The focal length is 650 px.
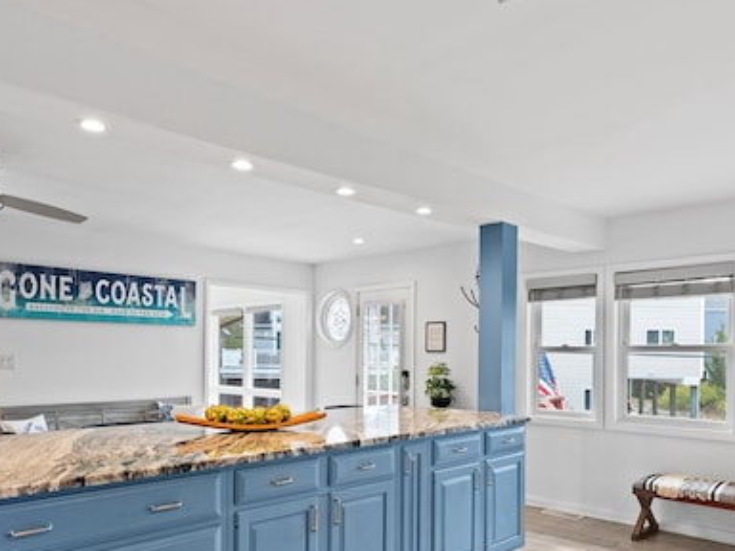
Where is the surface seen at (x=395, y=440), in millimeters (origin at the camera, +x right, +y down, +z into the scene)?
(133, 793, 3048)

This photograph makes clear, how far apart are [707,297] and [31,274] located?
210 inches

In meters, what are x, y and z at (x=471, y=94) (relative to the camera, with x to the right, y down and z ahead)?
(0.44, -0.74, 2.82)

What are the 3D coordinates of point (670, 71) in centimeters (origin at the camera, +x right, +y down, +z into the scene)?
(116, -77, 259)

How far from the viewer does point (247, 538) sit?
243 cm

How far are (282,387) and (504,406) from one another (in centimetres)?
414

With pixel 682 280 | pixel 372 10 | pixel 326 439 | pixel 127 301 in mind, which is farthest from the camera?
pixel 127 301

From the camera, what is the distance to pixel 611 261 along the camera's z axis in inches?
202

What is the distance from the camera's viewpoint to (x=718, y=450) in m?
4.48

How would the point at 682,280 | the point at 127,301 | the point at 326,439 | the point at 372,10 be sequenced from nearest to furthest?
1. the point at 372,10
2. the point at 326,439
3. the point at 682,280
4. the point at 127,301

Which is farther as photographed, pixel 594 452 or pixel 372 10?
pixel 594 452

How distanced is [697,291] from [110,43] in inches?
162

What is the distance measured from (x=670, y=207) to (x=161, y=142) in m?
3.69

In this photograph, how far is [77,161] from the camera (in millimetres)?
3795

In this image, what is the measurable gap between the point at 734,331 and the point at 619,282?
897 millimetres

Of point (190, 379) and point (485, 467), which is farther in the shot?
point (190, 379)

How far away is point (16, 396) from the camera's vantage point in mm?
5376

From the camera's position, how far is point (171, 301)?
21.0ft

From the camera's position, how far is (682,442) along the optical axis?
4649 mm

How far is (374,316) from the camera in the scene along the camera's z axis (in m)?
7.02

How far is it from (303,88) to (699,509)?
398 cm

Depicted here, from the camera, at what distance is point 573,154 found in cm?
359
